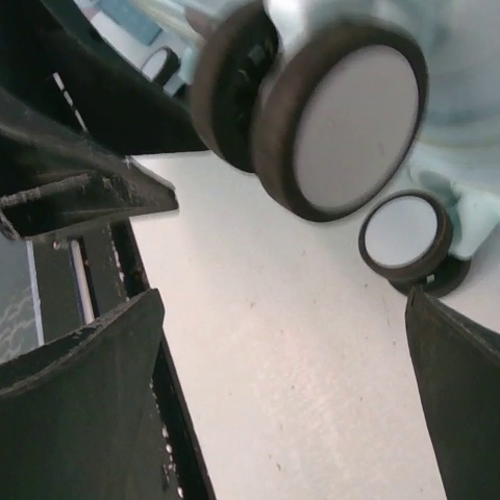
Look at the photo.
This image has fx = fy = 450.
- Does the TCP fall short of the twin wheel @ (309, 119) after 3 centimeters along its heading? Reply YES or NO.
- NO
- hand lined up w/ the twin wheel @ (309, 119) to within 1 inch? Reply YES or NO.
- NO
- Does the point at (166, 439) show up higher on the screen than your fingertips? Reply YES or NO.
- NO
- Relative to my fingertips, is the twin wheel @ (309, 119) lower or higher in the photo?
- higher
